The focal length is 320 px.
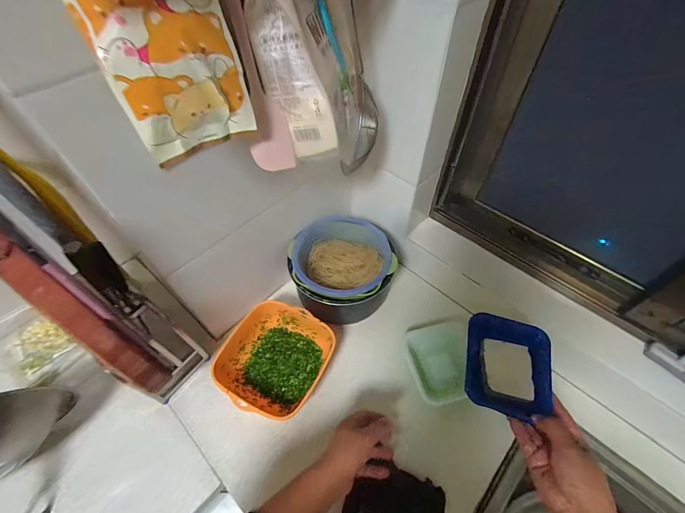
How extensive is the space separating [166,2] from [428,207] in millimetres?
639

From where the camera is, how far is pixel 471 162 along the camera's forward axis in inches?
28.35

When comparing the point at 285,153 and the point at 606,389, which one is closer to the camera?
the point at 285,153

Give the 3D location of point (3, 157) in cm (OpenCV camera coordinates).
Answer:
(-55.5, -16.1, 52.6)

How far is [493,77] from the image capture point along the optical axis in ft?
1.94

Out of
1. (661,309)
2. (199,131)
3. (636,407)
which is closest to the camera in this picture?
(199,131)

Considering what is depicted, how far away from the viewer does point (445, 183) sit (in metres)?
0.78

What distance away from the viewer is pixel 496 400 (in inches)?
18.54

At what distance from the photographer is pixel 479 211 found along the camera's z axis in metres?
0.78

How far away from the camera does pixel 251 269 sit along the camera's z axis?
2.373 ft

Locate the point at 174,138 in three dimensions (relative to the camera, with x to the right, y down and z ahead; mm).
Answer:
(-158, -111, 302)

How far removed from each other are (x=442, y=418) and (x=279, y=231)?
0.51 m

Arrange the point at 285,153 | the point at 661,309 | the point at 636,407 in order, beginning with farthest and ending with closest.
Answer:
1. the point at 636,407
2. the point at 661,309
3. the point at 285,153

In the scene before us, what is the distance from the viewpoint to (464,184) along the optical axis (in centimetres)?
76.4

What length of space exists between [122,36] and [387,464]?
2.046 feet

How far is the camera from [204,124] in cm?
31.3

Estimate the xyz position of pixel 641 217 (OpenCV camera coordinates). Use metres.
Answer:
(0.534, -0.070, 0.576)

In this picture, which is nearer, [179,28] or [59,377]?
[179,28]

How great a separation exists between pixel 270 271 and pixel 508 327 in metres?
0.51

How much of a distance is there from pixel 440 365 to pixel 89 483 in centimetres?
70.1

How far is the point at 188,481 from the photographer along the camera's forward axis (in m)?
0.59

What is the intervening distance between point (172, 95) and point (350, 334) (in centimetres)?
57.3

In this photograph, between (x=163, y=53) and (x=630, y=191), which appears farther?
(x=630, y=191)
